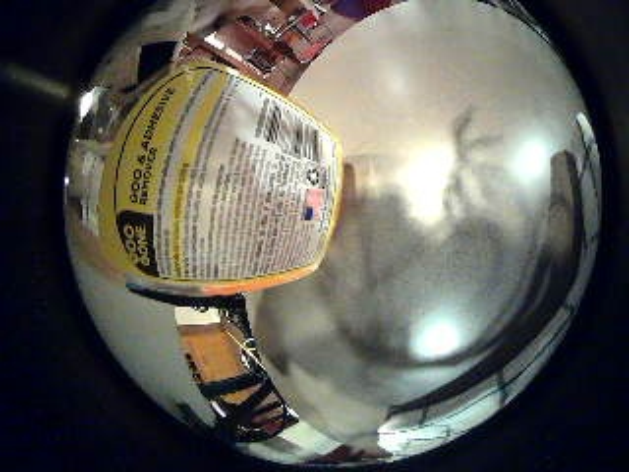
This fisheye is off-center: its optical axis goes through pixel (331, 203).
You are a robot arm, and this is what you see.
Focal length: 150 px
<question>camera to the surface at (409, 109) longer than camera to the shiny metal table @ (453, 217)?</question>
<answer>yes</answer>
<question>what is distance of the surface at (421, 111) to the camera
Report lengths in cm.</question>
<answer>around 8.3 cm</answer>
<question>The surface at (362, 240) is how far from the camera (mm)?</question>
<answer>around 88 mm</answer>
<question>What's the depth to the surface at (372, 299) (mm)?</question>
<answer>around 74 mm</answer>
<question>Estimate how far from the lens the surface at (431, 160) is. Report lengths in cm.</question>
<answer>around 7.5 cm</answer>
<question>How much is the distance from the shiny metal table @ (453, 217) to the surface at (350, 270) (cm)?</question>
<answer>around 6.7 cm</answer>
